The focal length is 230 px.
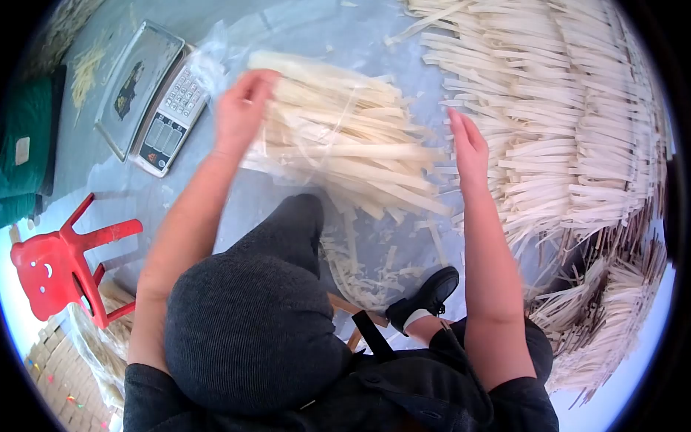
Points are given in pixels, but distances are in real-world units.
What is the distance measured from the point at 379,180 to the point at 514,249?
666 millimetres

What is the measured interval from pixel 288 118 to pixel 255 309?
28.3cm

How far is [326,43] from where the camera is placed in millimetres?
407

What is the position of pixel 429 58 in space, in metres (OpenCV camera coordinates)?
(0.207, -0.374, 0.420)

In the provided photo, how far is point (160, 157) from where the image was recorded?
41.3cm

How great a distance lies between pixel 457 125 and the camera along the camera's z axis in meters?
0.30

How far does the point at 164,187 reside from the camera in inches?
18.73

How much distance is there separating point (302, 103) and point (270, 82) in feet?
0.30

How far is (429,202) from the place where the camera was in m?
0.36

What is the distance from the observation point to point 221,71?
34.5cm

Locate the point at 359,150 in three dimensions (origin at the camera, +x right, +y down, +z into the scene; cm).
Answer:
(2.3, -10.4, 35.1)

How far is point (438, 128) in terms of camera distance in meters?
0.48

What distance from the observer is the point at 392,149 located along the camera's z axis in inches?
14.38

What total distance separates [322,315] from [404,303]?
0.51 m

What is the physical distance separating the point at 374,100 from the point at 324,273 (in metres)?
0.43

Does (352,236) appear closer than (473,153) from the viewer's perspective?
No

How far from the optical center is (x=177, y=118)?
390mm

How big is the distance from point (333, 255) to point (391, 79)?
444 millimetres

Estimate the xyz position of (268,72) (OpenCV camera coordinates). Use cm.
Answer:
(-10.0, -19.0, 24.3)
